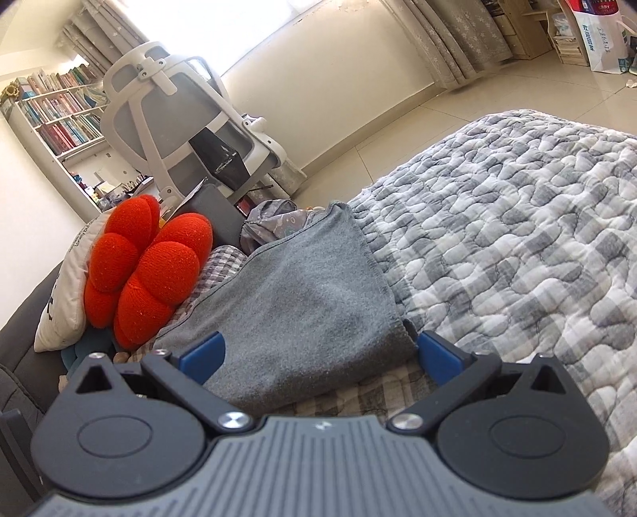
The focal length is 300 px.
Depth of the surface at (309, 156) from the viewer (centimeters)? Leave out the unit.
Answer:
212.8
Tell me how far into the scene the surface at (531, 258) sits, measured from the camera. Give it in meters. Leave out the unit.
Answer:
0.132
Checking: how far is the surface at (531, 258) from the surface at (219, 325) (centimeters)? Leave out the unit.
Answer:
30.7
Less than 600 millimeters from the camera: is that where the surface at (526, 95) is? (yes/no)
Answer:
No.
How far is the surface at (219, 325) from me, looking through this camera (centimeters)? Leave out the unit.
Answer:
32.0
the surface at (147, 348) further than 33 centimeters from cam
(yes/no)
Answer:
Yes.
